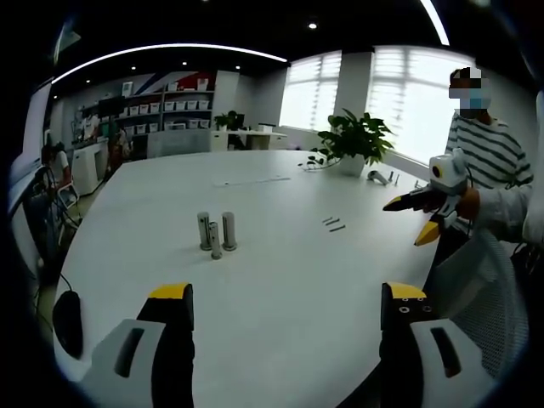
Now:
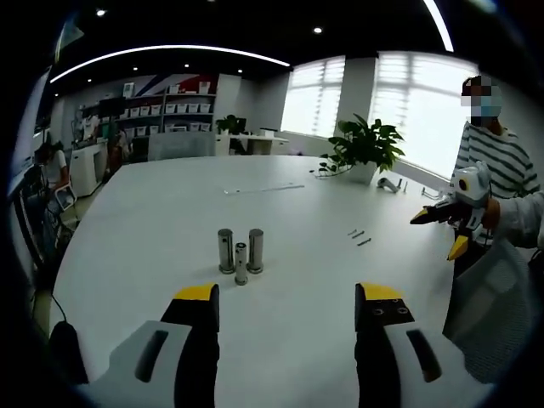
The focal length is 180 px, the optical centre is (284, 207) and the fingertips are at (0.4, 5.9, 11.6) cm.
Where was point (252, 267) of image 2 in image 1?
[227, 245]
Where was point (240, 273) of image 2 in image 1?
[215, 248]
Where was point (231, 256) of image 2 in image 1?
[209, 235]
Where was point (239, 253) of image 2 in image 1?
[212, 230]
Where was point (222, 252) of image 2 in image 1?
[201, 232]
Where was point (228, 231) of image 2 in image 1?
[205, 213]
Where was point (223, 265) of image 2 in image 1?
[203, 243]
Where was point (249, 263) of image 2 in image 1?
[224, 242]
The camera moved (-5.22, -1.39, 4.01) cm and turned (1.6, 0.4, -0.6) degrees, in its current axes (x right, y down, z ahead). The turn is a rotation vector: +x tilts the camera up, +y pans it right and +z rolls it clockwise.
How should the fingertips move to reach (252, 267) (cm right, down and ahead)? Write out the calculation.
Same point in image 1: (227, 245)
Lens distortion: too large to triangulate
Depth by eye ≈ 24.6 cm
Right of the camera ≈ -4.6 cm
Down from the camera ≈ 8.6 cm
Offset = (right, down, depth) - fingertips = (-4.6, 8.6, 24.6) - (0.4, 5.9, 11.6) = (-5.0, 2.7, 13.0) cm
Between the fingers? no
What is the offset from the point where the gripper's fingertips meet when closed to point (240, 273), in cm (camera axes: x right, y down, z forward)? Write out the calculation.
Same point in image 1: (215, 248)
Lens distortion: too large to triangulate
Depth by eye ≈ 21.4 cm
Right of the camera ≈ -5.6 cm
Down from the camera ≈ 8.5 cm
Offset = (right, down, depth) - fingertips = (-5.6, 8.5, 21.4) - (0.4, 5.9, 11.6) = (-6.0, 2.6, 9.8) cm
Between the fingers? no
